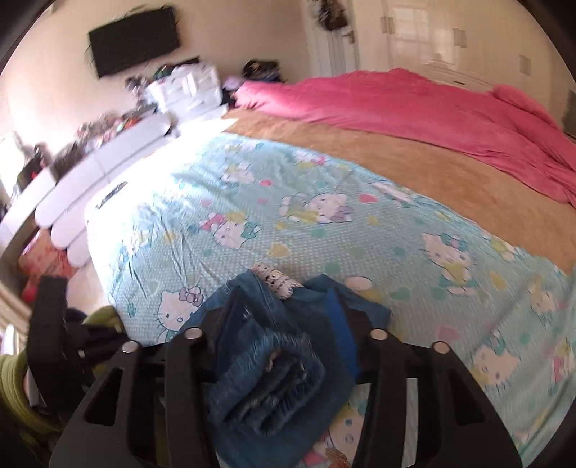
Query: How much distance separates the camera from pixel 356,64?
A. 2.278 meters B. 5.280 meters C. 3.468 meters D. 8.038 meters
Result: A
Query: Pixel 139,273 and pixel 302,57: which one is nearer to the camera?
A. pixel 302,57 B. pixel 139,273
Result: B
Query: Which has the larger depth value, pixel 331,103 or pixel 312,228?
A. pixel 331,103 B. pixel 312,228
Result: A
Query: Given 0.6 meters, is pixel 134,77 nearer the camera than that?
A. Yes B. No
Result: B
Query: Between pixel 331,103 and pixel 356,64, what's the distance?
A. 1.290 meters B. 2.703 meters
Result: B
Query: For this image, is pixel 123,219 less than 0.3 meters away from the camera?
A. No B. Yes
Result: A
